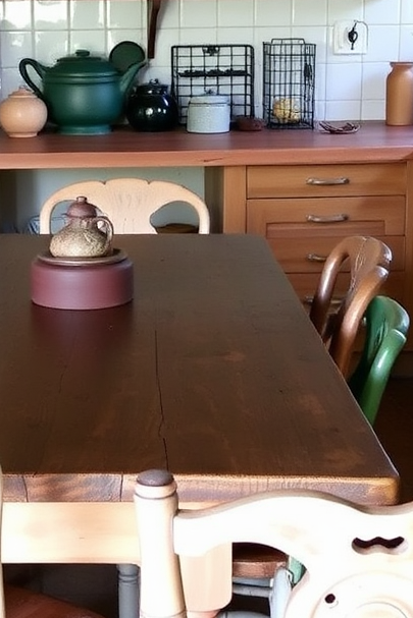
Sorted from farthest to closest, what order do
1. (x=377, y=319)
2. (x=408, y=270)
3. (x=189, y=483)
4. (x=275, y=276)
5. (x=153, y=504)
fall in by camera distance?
1. (x=408, y=270)
2. (x=275, y=276)
3. (x=377, y=319)
4. (x=189, y=483)
5. (x=153, y=504)

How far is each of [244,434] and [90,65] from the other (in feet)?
9.51

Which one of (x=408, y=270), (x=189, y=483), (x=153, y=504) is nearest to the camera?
(x=153, y=504)

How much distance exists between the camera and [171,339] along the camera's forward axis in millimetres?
2337

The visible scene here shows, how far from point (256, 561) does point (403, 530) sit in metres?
0.91

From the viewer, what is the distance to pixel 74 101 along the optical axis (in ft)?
14.9

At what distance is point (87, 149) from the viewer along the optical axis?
168 inches

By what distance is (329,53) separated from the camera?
5032mm

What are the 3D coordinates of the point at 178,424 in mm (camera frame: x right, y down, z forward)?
(-40, 164, 1888)

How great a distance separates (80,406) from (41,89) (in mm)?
2934

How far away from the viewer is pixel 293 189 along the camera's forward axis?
4.39 metres

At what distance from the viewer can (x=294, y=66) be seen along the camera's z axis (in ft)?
16.4

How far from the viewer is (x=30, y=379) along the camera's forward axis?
6.83ft

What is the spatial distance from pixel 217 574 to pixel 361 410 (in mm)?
372

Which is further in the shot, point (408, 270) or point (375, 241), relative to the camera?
point (408, 270)

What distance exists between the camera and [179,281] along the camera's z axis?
110 inches

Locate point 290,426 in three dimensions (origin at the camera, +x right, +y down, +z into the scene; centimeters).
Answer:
(12, 17, 188)

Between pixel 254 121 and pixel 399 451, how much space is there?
1.43 metres

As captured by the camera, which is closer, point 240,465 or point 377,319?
point 240,465

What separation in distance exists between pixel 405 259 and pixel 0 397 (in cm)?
274

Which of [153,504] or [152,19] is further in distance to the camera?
[152,19]

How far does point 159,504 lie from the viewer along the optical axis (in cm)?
118

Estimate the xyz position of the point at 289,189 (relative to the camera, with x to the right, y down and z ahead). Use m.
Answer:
(0.27, -0.40, 4.39)
